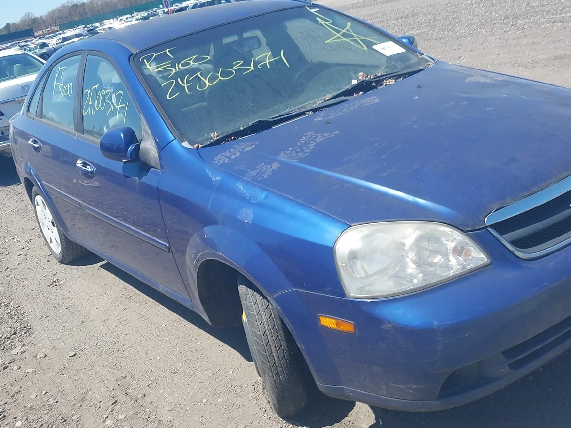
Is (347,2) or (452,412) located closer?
(452,412)

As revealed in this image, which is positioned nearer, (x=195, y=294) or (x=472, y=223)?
(x=472, y=223)

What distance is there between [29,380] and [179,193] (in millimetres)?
1719

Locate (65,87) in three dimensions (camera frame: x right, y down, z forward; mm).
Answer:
(-1563, -895, 4685)

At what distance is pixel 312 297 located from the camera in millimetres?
2618

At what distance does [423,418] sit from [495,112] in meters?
1.46

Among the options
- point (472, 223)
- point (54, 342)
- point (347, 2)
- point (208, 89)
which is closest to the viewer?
point (472, 223)

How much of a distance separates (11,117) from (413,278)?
25.6 ft

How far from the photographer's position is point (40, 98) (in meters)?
5.18

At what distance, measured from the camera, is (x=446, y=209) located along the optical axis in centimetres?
252

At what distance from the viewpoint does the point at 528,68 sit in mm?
8680

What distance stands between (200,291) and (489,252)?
1498 millimetres

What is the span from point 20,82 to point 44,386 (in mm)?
6231

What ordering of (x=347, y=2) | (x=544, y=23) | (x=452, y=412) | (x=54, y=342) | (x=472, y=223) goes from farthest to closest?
(x=347, y=2)
(x=544, y=23)
(x=54, y=342)
(x=452, y=412)
(x=472, y=223)

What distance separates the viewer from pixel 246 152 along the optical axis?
3.19 meters

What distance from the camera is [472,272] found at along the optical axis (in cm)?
245

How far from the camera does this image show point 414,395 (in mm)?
2535

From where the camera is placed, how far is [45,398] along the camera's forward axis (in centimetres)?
383

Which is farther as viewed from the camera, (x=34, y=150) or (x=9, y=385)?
(x=34, y=150)

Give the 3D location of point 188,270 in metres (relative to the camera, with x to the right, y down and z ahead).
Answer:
(-0.49, 0.28, 3.36)

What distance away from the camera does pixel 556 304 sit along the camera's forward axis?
2.52 metres

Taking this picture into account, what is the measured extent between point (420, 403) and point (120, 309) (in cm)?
277

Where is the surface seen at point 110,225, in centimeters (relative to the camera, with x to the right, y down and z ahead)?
(-109, 7, 414)
